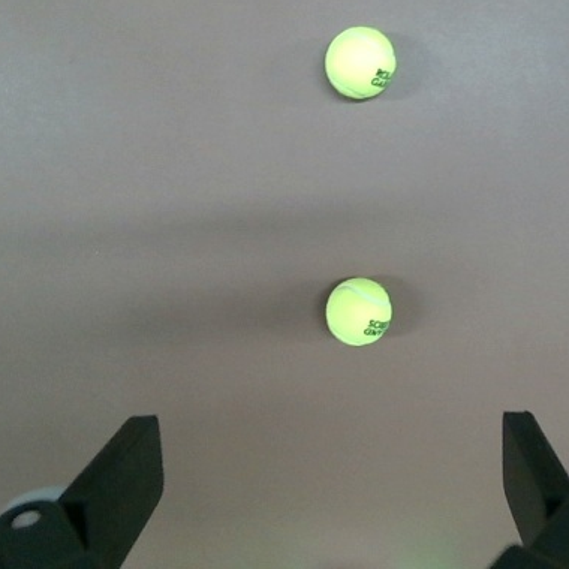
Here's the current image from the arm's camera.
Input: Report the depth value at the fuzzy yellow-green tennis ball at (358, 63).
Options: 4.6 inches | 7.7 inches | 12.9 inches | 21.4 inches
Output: 21.4 inches
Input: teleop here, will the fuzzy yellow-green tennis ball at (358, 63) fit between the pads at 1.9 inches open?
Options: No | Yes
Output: No
